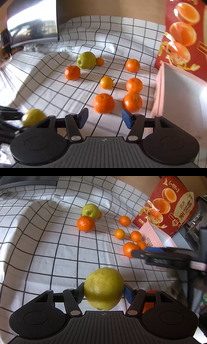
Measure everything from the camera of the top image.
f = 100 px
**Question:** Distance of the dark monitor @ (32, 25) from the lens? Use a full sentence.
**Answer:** The dark monitor @ (32, 25) is at a depth of 0.31m.

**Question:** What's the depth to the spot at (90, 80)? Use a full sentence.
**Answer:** By my estimate, the spot at (90, 80) is 0.28m from the camera.

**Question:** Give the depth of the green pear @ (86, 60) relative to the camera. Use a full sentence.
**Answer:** In camera coordinates, the green pear @ (86, 60) has a depth of 0.28m.

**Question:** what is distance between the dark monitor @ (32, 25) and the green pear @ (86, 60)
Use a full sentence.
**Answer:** The Euclidean distance from the dark monitor @ (32, 25) to the green pear @ (86, 60) measures 0.39m.

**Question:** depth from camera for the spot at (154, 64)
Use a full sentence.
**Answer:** The camera's distance to the spot at (154, 64) comes out to 0.32m.

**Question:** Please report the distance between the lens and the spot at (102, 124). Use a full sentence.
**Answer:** The range from the camera to the spot at (102, 124) is 0.19m.

